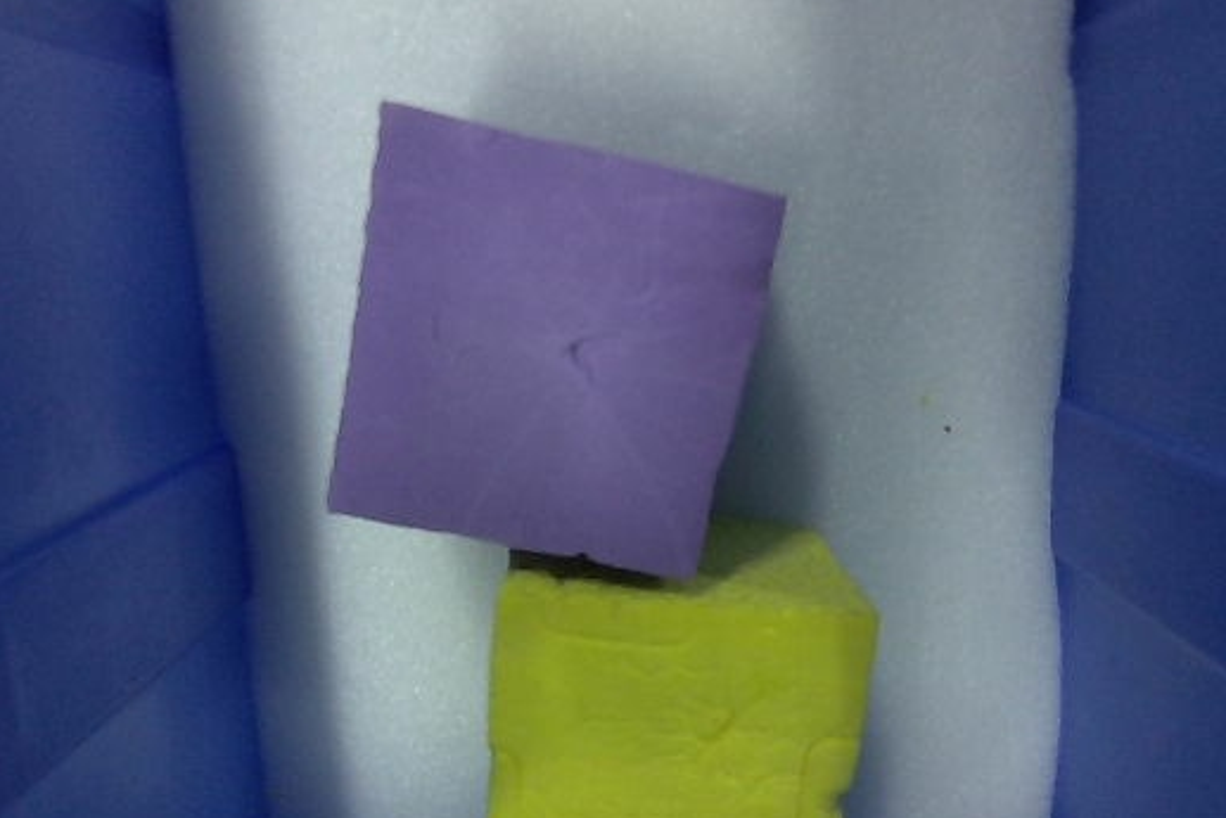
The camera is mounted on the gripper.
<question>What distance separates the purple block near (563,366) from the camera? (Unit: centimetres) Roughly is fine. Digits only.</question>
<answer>16</answer>
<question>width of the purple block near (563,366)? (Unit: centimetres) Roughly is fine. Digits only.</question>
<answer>6</answer>
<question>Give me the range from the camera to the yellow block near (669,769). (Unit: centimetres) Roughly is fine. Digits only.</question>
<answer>17</answer>
